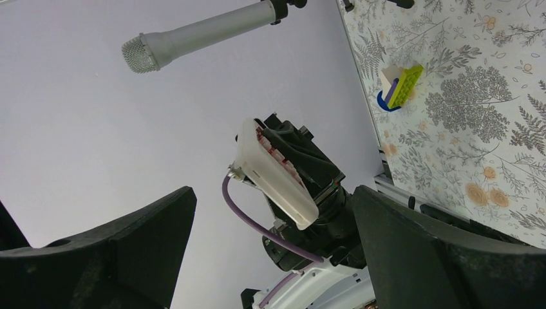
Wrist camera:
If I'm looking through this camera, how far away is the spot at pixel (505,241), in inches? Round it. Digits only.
16
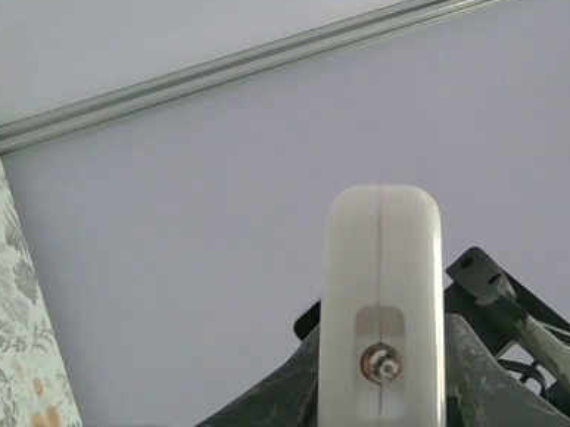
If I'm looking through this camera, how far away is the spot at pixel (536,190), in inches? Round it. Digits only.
34
